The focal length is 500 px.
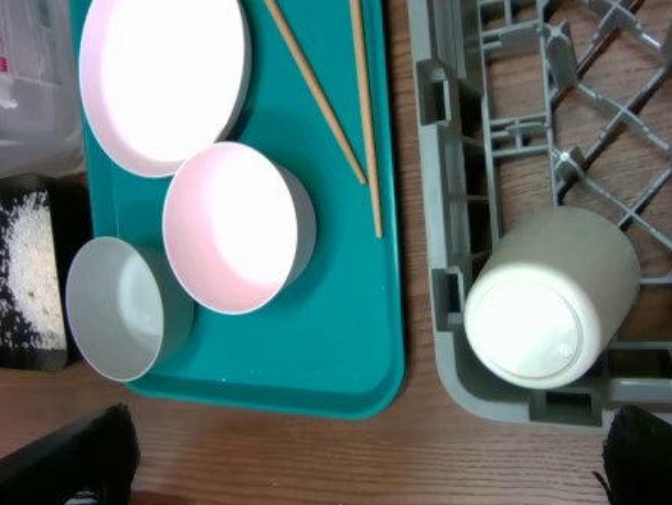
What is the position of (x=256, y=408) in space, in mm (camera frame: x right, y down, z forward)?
(-62, 123, 395)

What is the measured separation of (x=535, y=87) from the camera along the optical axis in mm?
287

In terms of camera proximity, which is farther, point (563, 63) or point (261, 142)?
point (261, 142)

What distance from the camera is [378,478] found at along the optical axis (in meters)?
0.367

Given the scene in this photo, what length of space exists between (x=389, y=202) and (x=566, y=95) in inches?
4.93

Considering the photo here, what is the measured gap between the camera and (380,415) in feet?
1.186

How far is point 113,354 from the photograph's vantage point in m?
0.445

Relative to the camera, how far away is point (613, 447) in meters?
0.090

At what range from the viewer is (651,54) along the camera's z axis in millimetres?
257

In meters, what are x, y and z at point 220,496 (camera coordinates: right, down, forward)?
(-0.102, 0.217, 0.447)

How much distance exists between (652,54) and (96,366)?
0.462 metres

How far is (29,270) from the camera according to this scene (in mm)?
547

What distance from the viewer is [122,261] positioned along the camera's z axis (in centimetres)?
45.3

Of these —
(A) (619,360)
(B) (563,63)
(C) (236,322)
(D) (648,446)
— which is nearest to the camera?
(D) (648,446)

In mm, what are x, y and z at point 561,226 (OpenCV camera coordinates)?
(105, -12, 223)

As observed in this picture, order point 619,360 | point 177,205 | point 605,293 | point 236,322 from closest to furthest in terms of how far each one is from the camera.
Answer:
point 605,293
point 619,360
point 177,205
point 236,322

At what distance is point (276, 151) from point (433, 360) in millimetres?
194

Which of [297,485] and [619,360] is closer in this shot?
[619,360]

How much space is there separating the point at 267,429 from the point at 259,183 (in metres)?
0.202

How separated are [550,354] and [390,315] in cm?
16.1

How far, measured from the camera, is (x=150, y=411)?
0.481 metres

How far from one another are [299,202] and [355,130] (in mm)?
66

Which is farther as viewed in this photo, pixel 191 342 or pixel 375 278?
pixel 191 342
